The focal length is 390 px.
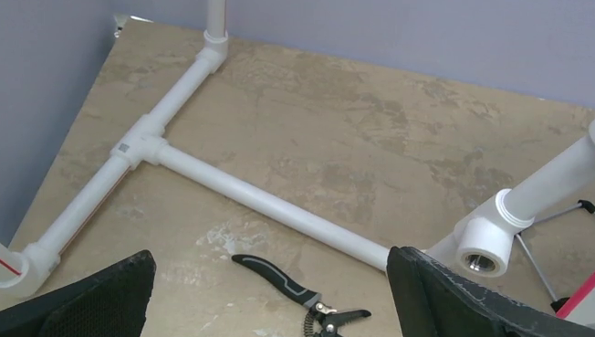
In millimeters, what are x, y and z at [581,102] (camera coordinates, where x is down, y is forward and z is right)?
(-113, 674, 490)

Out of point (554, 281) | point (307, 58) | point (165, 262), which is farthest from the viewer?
point (307, 58)

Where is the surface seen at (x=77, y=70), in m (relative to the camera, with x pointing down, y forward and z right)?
(-0.129, 0.524, -0.292)

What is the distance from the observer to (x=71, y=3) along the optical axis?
0.497m

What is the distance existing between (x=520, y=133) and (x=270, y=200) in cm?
42.4

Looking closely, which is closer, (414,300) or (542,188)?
(414,300)

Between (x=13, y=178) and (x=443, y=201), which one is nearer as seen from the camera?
(x=13, y=178)

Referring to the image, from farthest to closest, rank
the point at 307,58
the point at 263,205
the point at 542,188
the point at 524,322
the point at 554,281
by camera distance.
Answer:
the point at 307,58 → the point at 554,281 → the point at 263,205 → the point at 542,188 → the point at 524,322

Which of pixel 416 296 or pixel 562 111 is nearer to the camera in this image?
pixel 416 296

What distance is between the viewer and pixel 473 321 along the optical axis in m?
0.089

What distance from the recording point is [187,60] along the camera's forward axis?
0.586m

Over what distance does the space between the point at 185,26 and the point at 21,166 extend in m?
0.327

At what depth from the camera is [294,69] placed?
0.610 m

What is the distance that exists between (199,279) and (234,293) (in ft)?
0.135

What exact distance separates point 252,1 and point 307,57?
0.382 ft

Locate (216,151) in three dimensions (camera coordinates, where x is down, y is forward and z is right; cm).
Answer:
(-2.2, 50.5, -10.4)

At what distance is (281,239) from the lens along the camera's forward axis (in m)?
0.450

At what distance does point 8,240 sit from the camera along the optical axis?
0.417 m

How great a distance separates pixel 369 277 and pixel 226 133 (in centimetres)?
25.7

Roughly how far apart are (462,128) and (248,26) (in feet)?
1.196

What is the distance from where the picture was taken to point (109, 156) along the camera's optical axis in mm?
478

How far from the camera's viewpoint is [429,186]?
52.8 centimetres

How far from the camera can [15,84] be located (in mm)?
408
